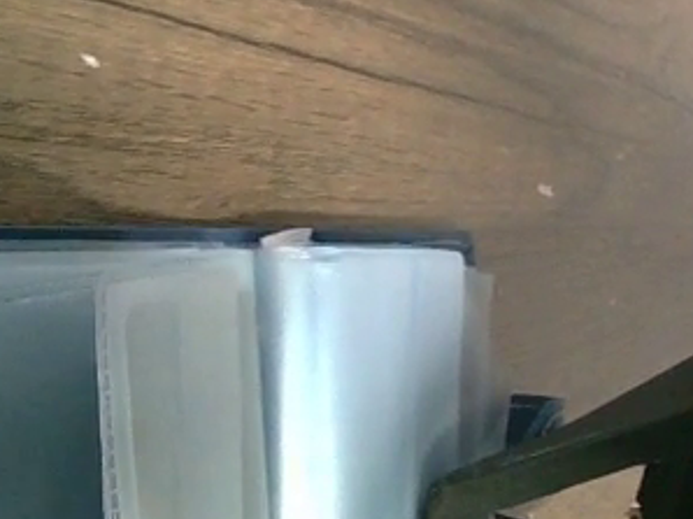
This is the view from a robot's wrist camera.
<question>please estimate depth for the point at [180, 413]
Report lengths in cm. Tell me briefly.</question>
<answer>Roughly 13.4cm.</answer>
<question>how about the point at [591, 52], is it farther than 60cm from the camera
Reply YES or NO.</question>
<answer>NO</answer>
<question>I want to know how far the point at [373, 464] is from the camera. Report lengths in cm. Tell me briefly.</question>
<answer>About 17.0cm from the camera.</answer>
